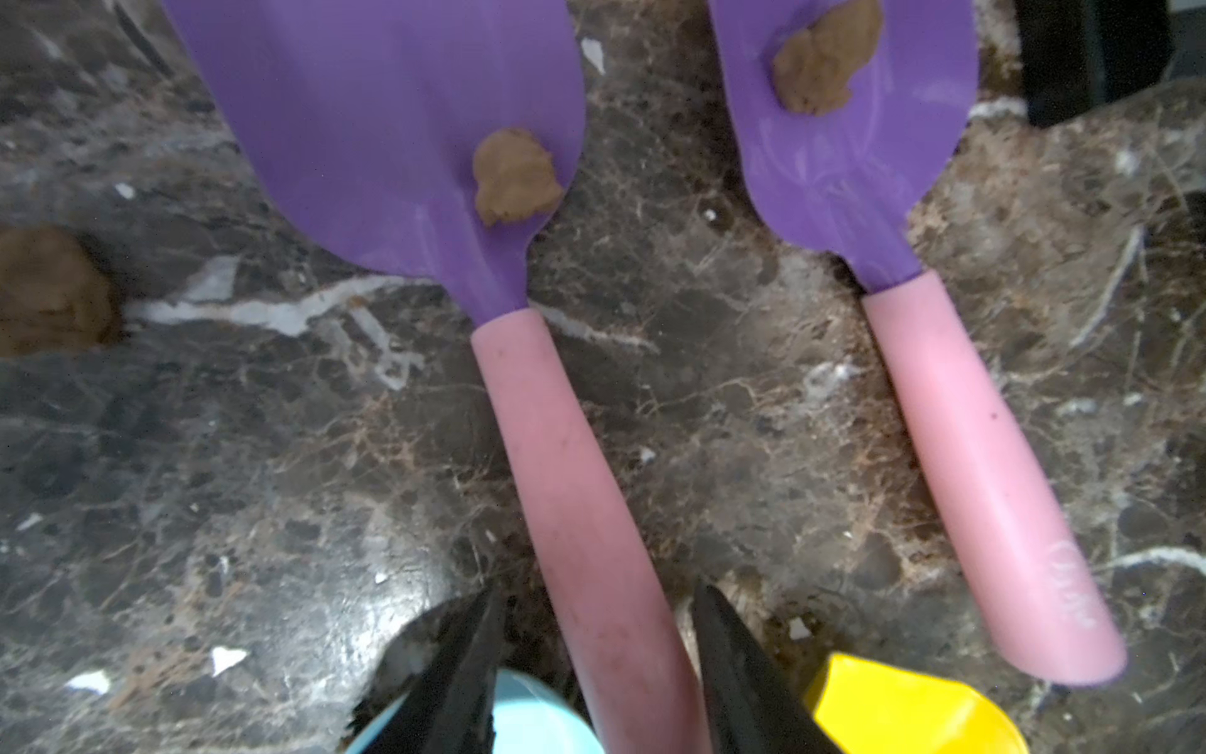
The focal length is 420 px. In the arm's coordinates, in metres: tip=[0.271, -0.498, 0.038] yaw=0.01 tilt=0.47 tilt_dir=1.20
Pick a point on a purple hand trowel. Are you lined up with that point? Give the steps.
Purple hand trowel: pixel (839, 171)
Where the gripper would land: (592, 605)
Offset right in the picture ≈ 0.067 m
Offset up in the picture ≈ 0.097 m
Picture right, in the arm's axes = (cos(yaw), sin(yaw)) = (cos(0.01), sin(0.01)) = (1.000, 0.010)
Picture up, in the arm's axes = (-sin(yaw), cos(yaw)) = (-0.010, 1.000)
Move = offset right × picture right + offset up × picture up = 0.067 × (1.000, 0.010) + 0.097 × (-0.010, 1.000) = (0.066, 0.098) m
Goal = tip + move = (0.271, -0.498) + (0.066, 0.098) = (0.337, -0.400) m
Distance to move = √(0.066² + 0.098²) = 0.118 m
Lined up (within 0.02 m)? 0.118 ≥ 0.02, so no
